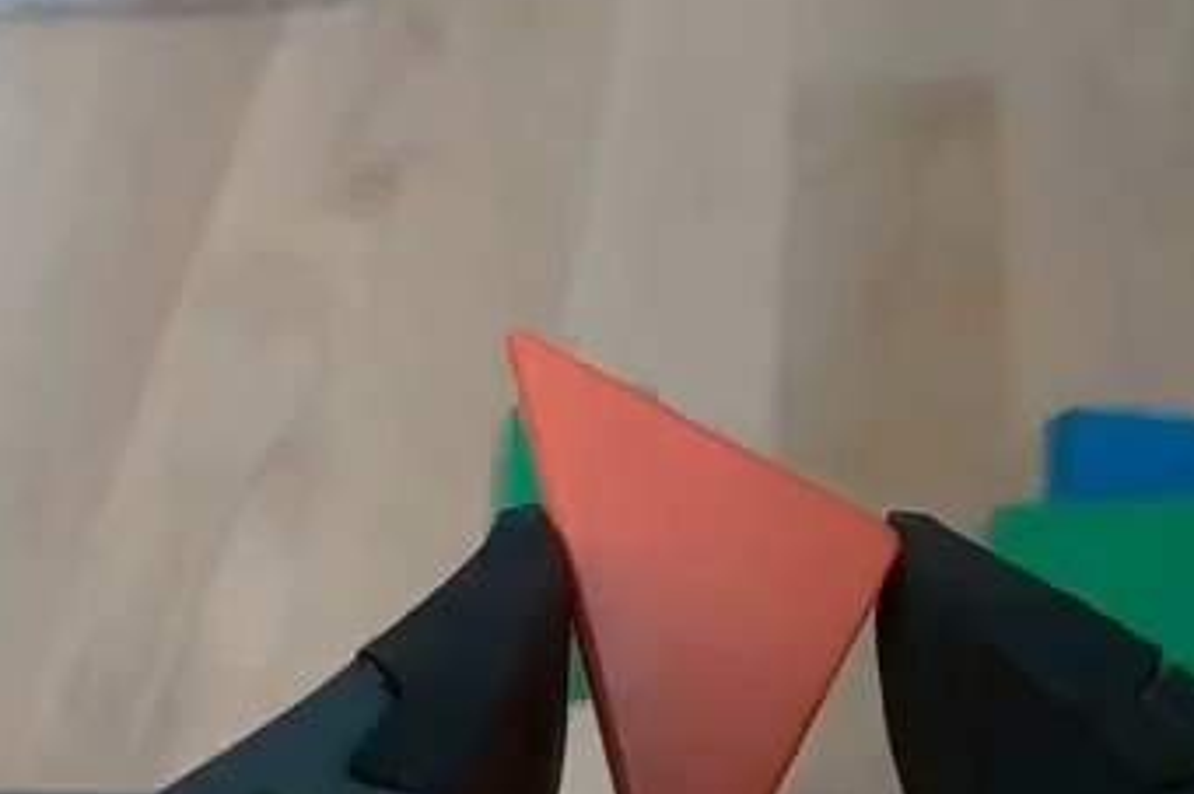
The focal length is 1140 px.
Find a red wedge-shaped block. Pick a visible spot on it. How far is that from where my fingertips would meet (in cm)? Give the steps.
Where the fingertips would meet: at (717, 586), depth ≈ 11.0 cm
Red wedge-shaped block: at (730, 564), depth ≈ 9.7 cm
Forward = object depth − fingertip depth = 9.7 − 11.0 = -1.3 cm
Right of the fingertips ≈ 0.0 cm
Down from the fingertips ≈ -0.4 cm
Distance = √(forward² + right² + down²) = √((-1.3)² + 0.0² + (-0.4)²) = 1.4 cm
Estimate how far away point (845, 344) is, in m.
0.238
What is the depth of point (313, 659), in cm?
21.8
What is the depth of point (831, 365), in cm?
23.6
